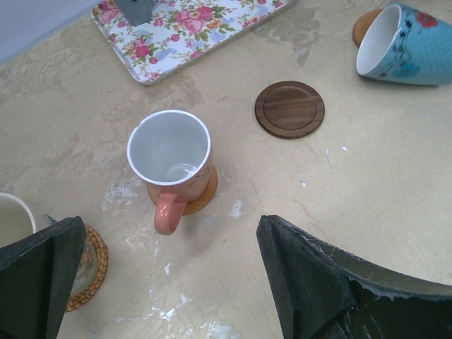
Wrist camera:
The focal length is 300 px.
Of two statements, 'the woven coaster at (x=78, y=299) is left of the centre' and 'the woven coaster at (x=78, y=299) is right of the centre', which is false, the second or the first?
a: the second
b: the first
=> a
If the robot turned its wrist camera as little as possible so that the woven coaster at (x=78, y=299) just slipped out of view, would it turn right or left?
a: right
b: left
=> a
